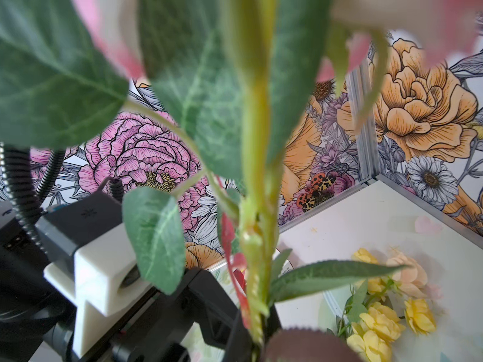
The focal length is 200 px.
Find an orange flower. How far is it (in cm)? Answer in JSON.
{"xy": [423, 107], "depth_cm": 38.9}
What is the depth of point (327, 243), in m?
0.532
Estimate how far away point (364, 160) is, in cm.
62.8
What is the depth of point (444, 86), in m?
0.336
